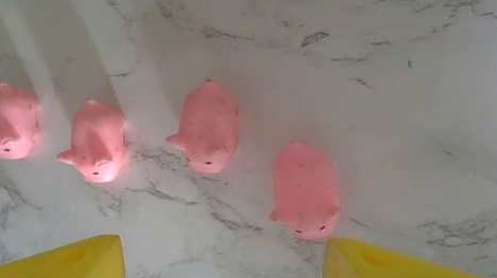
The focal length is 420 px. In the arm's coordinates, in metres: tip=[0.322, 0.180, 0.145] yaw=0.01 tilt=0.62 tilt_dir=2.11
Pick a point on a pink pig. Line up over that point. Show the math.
Pink pig: pixel (304, 181)
Spot straight below the gripper: (303, 195)
Gap right in the image ≈ 0.001 m
Gap up in the image ≈ 0.006 m
Image right, in the arm's axes = (cos(yaw), sin(yaw)) = (cos(0.01), sin(0.01)) = (1.000, 0.010)
Image up, in the arm's axes = (-sin(yaw), cos(yaw)) = (-0.010, 1.000)
Move = gap right × image right + gap up × image up = 0.001 × (1.000, 0.010) + 0.006 × (-0.010, 1.000) = (0.001, 0.006) m
Goal = tip + move = (0.322, 0.180) + (0.001, 0.006) = (0.323, 0.186) m
Distance to move = √(0.001² + 0.006²) = 0.006 m
Lined up to begin with (within 0.02 m)? 0.006 < 0.02, so yes
